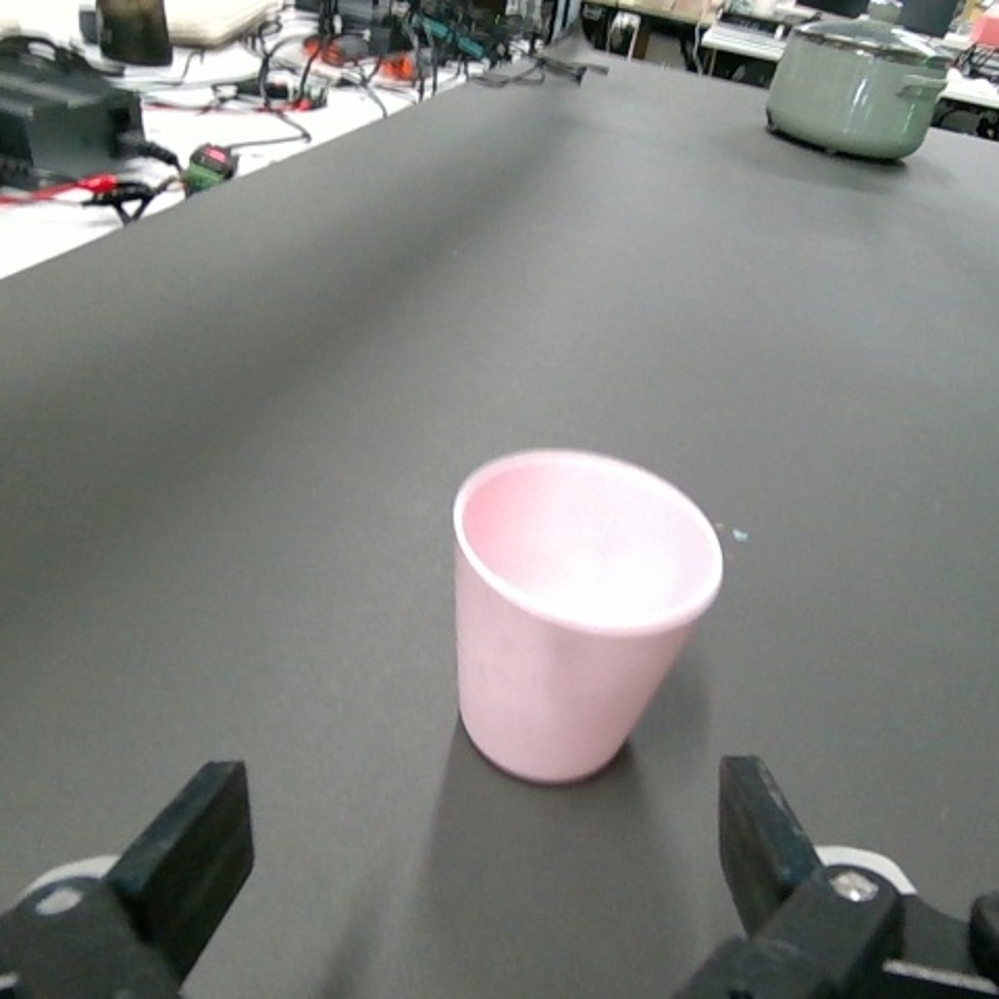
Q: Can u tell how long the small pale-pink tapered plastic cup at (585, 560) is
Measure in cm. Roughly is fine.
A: 10
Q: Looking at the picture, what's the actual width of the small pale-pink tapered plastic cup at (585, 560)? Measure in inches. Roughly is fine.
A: 3
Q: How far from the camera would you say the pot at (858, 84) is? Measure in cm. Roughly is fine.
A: 112
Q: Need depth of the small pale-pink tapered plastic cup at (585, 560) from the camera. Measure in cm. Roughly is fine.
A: 26
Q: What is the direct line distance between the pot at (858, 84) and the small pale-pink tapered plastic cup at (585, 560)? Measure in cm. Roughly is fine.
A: 113
